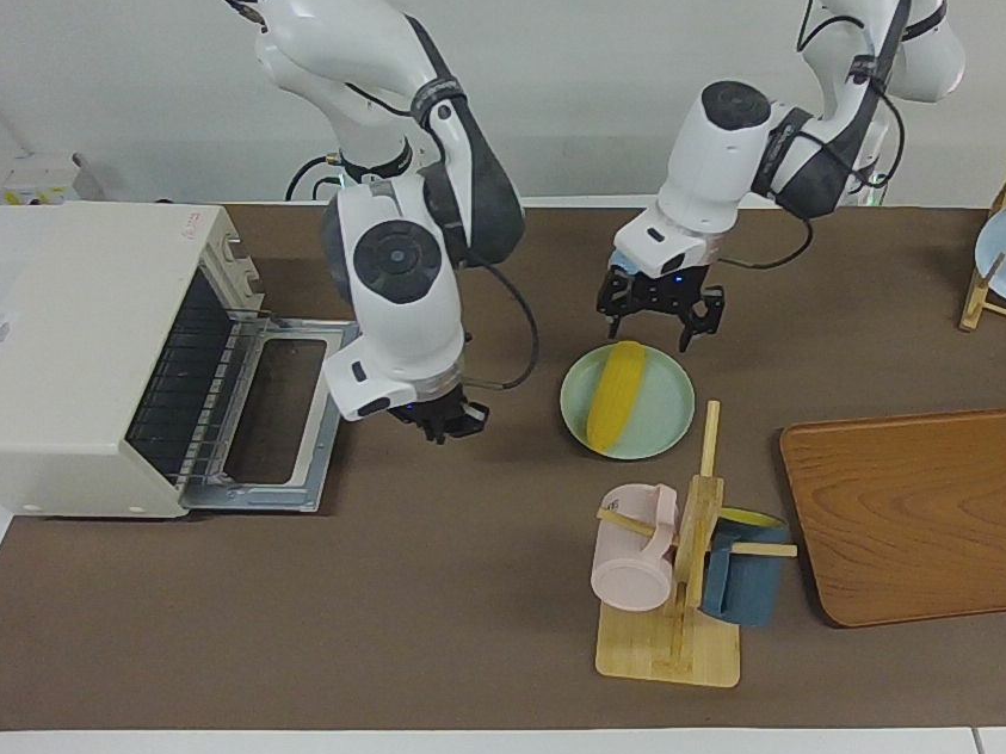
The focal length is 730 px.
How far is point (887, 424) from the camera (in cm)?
99.5
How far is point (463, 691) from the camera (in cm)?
80.4
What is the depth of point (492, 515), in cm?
92.3
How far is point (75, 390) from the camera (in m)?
0.776
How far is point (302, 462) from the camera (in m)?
0.926
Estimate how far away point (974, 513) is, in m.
0.928
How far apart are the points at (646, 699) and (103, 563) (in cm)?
66.2
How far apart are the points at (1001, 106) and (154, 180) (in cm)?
219.9
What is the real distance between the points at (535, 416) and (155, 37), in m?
1.336
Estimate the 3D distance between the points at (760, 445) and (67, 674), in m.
0.851
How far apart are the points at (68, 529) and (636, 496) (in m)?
0.708
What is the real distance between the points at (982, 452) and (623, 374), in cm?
49.0
